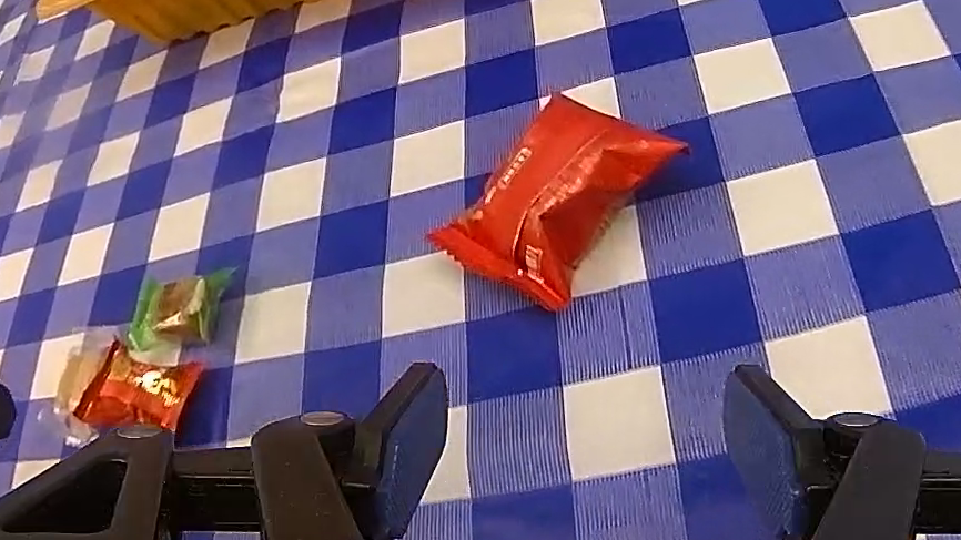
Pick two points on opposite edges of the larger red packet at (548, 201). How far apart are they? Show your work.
Real span ≈ 5.7 cm
Opposite edges: (491, 277), (613, 117)
Span in the image = √((613 − 491)² + (277 − 117)²) = 201 px
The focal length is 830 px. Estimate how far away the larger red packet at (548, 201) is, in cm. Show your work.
Depth = focal length × real span / span in the image = 830 × 5.7 / 201 = 23.5 cm
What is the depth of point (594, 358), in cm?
22.2
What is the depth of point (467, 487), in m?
0.209
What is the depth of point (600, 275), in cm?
23.8
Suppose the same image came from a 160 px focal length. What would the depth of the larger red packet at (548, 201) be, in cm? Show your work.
Depth = focal length × real span / span in the image = 160 × 5.7 / 201 = 4.5 cm
